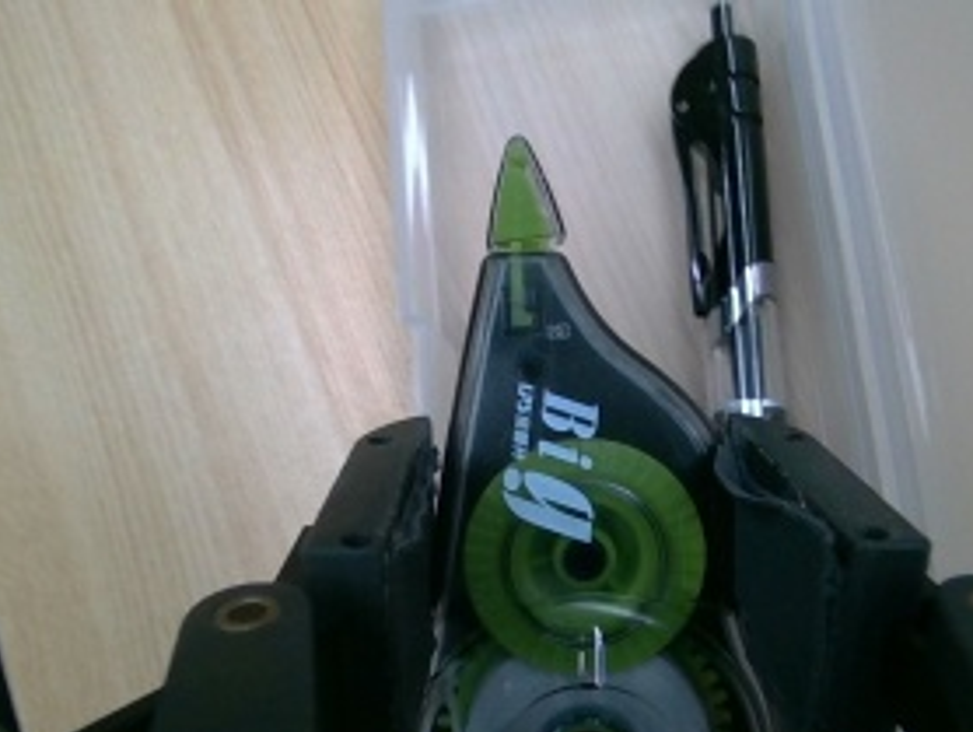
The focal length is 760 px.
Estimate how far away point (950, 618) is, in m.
0.064
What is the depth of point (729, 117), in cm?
13.1
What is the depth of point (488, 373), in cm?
9.3
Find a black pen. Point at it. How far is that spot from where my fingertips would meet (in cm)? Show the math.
Where the fingertips would meet: pixel (573, 464), depth ~ 11.2 cm
Black pen: pixel (719, 85), depth ~ 13.2 cm
Ahead = object depth - fingertip depth = 13.2 - 11.2 = 2.0 cm
Right of the fingertips ~ 2.7 cm
Down from the fingertips ~ -6.5 cm
Straight-line distance = sqrt(ahead**2 + right**2 + down**2) = sqrt(2.0**2 + 2.7**2 + (-6.5)**2) = 7.3 cm
